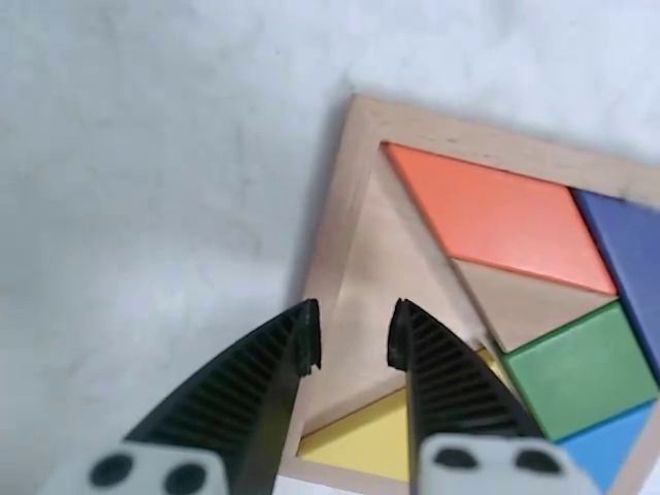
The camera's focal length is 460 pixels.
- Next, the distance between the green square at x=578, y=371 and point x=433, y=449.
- 7.7 cm
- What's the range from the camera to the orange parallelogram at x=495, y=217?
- 12.0 cm
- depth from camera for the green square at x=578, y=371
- 13.0 cm
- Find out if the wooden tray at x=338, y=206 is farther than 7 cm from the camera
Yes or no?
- yes
